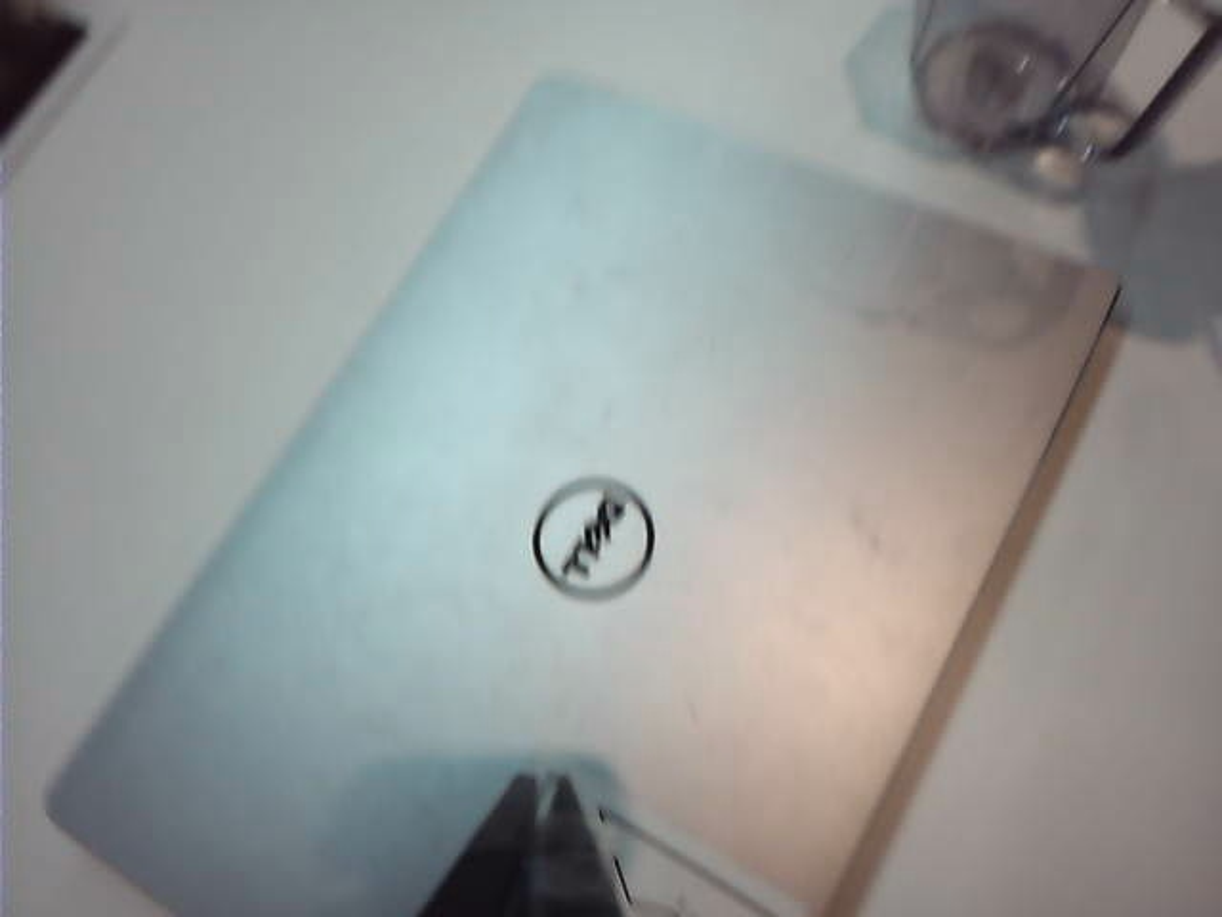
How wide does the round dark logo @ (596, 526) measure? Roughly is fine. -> 0.04 m.
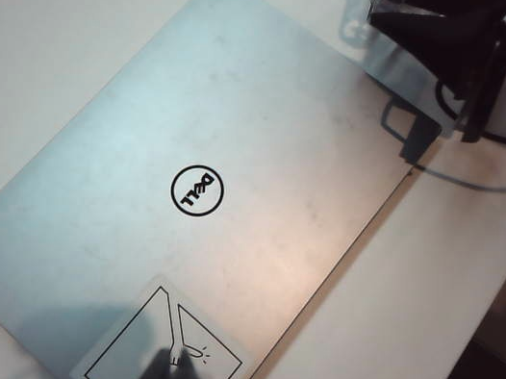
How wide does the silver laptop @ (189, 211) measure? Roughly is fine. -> 0.22 m.
